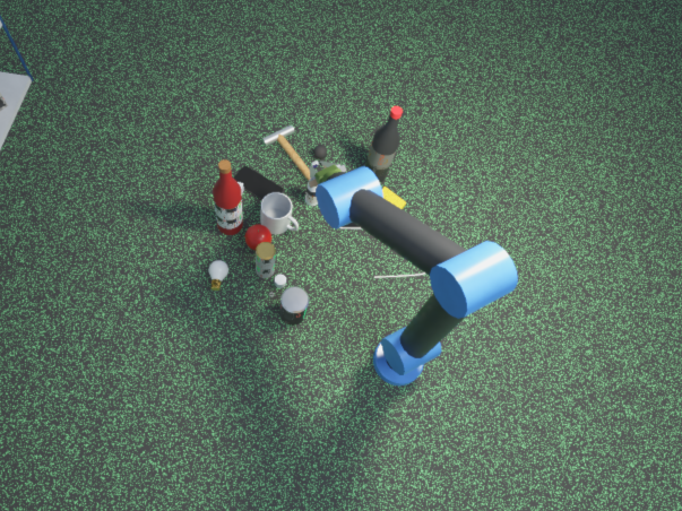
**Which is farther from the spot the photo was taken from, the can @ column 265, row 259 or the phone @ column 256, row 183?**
phone

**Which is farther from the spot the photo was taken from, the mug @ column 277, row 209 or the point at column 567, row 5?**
point at column 567, row 5

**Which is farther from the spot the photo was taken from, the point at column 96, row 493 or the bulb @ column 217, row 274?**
bulb @ column 217, row 274

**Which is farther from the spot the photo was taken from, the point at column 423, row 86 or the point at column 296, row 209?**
point at column 423, row 86

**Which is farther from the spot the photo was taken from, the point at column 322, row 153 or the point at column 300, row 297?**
point at column 322, row 153

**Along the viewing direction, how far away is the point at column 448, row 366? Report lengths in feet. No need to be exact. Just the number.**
5

